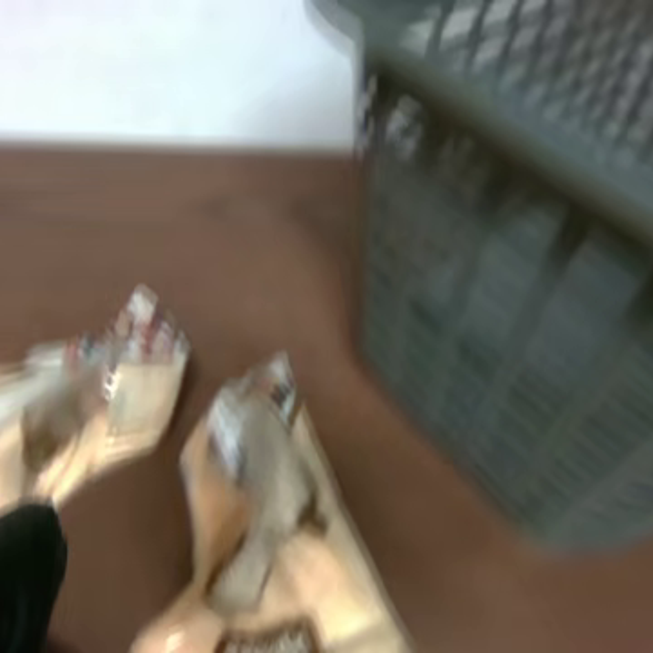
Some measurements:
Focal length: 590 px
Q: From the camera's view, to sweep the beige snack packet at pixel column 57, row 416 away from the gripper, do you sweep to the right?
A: no
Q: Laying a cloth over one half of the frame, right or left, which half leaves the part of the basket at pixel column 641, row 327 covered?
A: right
